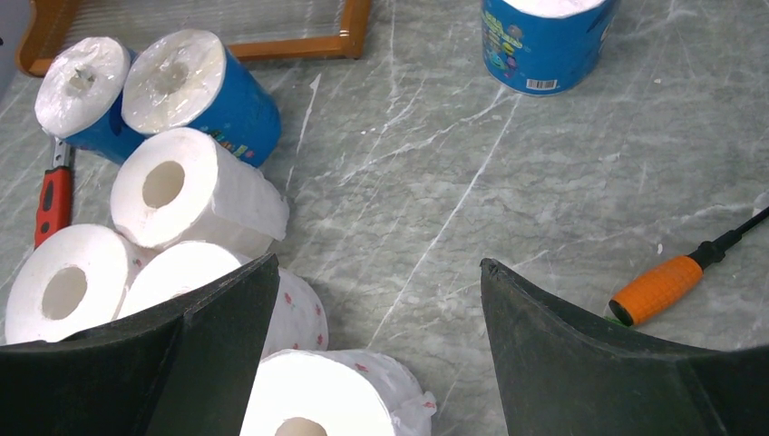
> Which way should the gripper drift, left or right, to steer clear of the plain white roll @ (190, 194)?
right
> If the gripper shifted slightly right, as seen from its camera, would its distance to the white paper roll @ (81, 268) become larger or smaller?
larger
